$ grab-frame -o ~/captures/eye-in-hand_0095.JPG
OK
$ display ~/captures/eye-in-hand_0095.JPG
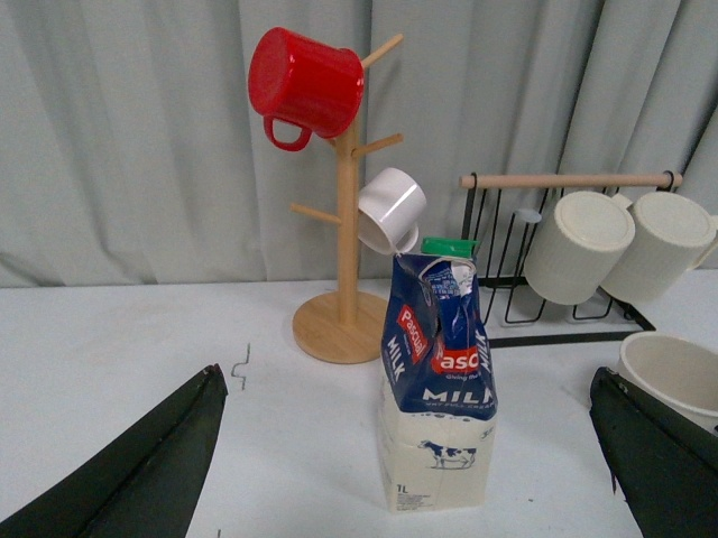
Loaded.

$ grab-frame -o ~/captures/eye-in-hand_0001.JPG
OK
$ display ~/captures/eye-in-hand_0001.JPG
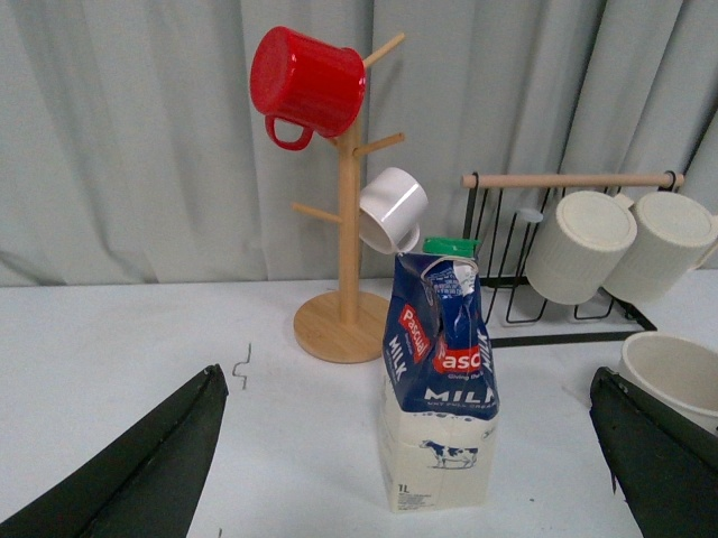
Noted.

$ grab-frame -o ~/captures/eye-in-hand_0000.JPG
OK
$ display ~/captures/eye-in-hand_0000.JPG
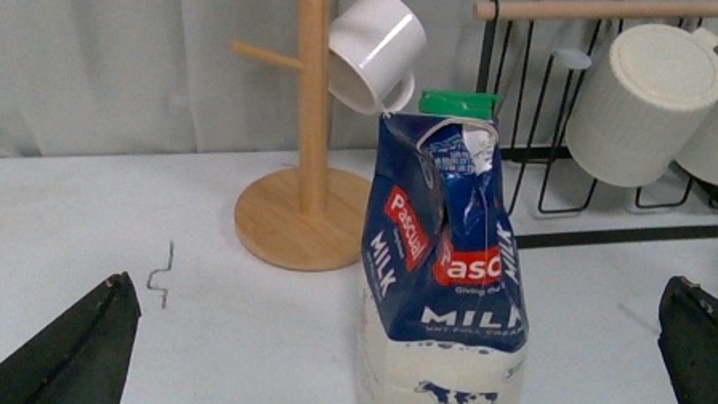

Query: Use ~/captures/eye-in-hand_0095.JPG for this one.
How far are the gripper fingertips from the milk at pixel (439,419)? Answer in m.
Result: 0.194
